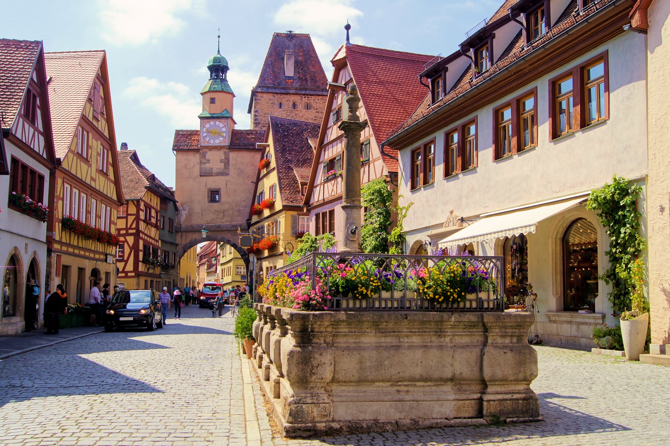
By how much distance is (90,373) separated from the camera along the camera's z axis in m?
11.0

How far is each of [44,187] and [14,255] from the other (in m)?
3.73

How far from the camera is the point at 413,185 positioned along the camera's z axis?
2292 cm

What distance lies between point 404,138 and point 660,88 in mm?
12146

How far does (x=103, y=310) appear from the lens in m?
24.7

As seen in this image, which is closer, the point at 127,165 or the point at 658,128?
the point at 658,128

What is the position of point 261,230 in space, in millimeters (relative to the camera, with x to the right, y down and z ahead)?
(-5190, 518, 46000)

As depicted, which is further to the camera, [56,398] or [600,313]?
[600,313]

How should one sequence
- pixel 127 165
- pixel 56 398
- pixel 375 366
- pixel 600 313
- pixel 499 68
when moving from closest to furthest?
pixel 375 366 → pixel 56 398 → pixel 600 313 → pixel 499 68 → pixel 127 165

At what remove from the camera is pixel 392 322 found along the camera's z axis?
6488 millimetres

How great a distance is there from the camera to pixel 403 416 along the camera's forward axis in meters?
6.43

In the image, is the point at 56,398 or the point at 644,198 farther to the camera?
the point at 644,198

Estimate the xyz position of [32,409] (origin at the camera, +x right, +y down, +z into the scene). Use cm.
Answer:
(-359, 222, 773)

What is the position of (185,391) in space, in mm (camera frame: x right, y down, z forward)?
(-2129, 2404, 9289)

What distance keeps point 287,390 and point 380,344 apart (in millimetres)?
1035

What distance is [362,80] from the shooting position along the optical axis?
91.6 ft

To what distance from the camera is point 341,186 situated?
31609 millimetres

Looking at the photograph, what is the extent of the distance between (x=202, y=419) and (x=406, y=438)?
8.17ft

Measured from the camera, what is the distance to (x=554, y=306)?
1476cm

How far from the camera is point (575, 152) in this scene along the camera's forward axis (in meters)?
13.8

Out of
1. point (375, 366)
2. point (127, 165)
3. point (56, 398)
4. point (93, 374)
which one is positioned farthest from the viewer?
point (127, 165)

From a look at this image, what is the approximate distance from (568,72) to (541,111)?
4.12 feet

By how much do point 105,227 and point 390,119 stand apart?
46.8 ft
